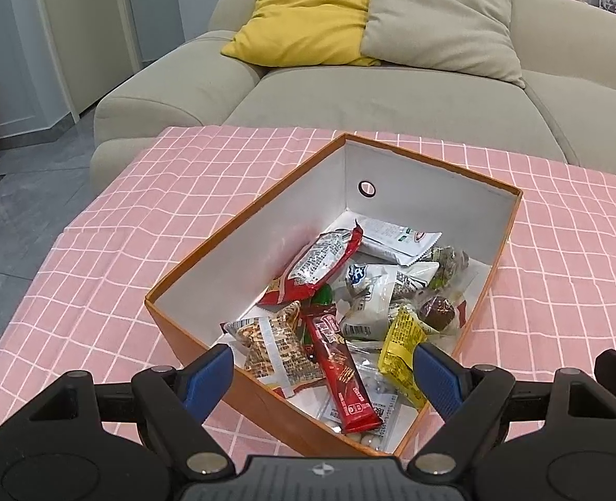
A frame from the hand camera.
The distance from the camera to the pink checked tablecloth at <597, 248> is 429 millimetres.
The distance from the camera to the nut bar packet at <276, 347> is 313 millimetres.
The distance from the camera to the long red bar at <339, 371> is 307 millimetres.
